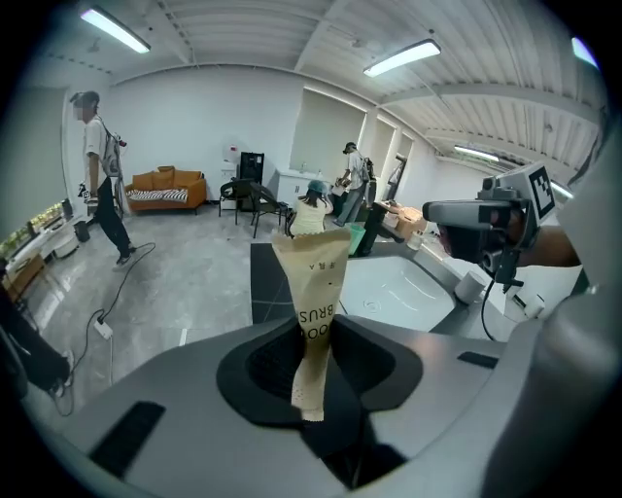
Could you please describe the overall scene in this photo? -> A gripper holds a beige paper packet in front of a white basin in a bright room with a shiny grey floor. Behind it are an orange-brown sofa, dark chairs and several people, some of them wearing caps and backpacks. Long ceiling lights hang overhead, and a dark cable runs across the floor on the left.
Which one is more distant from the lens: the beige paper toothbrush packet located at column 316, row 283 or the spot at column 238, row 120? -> spot at column 238, row 120
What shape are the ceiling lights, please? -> Long and rectangular
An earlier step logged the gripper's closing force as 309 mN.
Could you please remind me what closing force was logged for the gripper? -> The logged closing force was 309 mN.
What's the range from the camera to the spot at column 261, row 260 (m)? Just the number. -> 0.37
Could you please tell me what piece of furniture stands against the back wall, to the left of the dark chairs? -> It is an orange-brown sofa.
